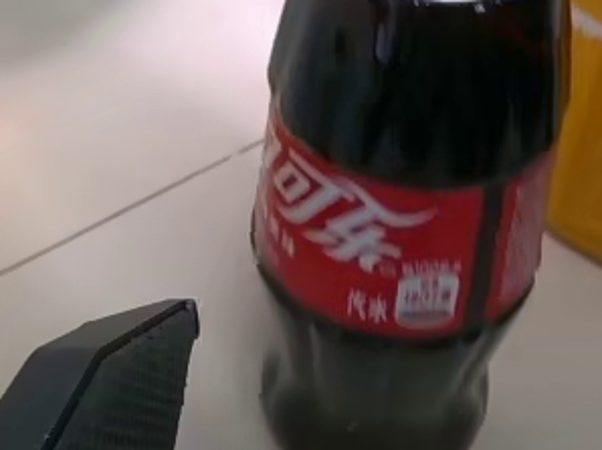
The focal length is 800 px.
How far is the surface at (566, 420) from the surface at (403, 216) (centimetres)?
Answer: Approx. 9.9 cm.
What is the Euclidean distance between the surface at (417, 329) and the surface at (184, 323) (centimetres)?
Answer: Approx. 4.5 cm.
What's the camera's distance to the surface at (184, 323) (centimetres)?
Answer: Approx. 10.4 cm.
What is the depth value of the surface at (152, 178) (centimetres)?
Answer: Approx. 23.8 cm.
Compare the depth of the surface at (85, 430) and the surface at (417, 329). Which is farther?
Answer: The surface at (417, 329).
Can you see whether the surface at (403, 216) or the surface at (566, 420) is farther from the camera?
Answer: The surface at (566, 420).
